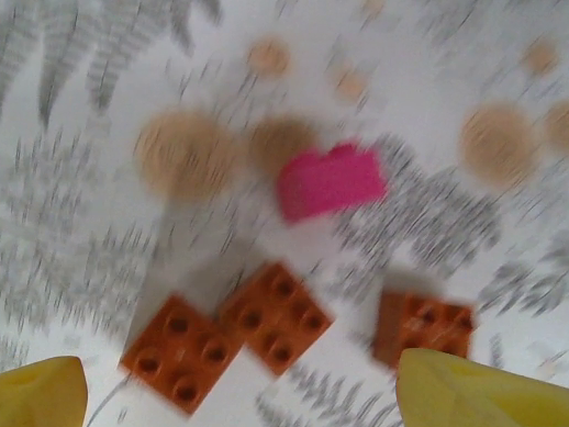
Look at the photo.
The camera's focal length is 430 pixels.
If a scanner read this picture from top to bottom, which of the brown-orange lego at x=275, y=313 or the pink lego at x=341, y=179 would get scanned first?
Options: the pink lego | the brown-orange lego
the pink lego
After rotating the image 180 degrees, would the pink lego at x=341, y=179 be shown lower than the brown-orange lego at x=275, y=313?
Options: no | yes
yes
